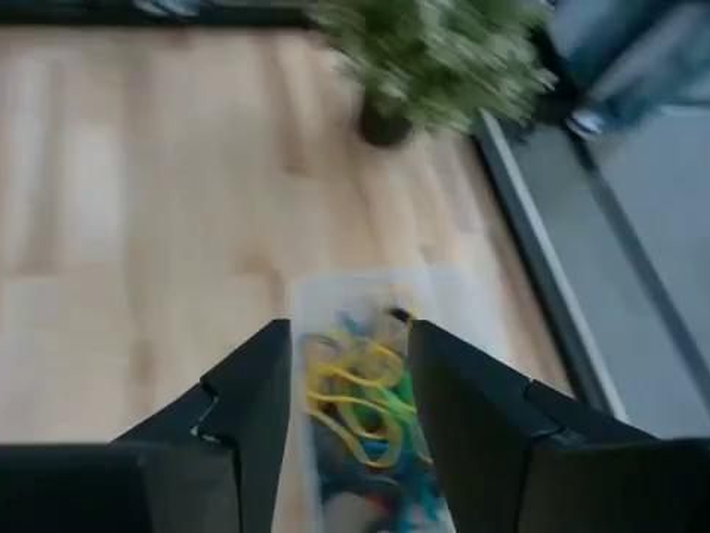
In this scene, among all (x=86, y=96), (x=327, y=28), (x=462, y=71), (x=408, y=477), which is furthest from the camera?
(x=86, y=96)

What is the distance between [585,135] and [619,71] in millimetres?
245

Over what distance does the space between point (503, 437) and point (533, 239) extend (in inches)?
17.17

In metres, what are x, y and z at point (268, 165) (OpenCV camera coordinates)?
(-0.083, -0.097, 0.454)

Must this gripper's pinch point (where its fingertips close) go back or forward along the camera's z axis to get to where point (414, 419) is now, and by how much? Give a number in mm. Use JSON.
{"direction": "forward", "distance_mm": 222}

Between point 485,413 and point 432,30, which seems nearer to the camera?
point 485,413

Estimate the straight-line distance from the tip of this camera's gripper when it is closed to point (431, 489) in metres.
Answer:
0.253

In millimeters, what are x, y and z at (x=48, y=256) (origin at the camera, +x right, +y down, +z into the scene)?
(-243, -8, 361)

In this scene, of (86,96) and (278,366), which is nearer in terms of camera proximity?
(278,366)

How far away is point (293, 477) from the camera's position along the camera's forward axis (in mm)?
339

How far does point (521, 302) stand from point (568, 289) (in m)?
0.046

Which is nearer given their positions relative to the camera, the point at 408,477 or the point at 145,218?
the point at 408,477

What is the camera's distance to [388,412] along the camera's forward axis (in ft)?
1.089

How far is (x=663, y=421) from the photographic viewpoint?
146.9 cm

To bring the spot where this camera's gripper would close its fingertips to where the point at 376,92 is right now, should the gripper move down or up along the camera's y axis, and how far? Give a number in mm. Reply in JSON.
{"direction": "up", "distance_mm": 152}

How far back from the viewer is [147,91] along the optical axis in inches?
17.97

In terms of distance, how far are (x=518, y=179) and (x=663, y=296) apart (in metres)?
1.479

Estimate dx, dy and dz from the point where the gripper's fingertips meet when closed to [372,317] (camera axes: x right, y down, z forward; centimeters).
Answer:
(1.2, 2.5, 30.0)

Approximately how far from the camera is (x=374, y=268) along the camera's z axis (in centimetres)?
43.3

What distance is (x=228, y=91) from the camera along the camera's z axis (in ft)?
1.582

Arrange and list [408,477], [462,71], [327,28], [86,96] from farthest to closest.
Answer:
[86,96] > [327,28] > [462,71] > [408,477]

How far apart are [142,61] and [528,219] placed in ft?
1.373

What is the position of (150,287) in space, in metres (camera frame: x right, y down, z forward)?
(-0.164, 0.017, 0.372)

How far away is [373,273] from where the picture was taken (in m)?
0.431

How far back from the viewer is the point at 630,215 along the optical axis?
1.833m

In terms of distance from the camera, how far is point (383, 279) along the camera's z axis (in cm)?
43.0

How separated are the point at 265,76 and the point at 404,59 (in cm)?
20.7
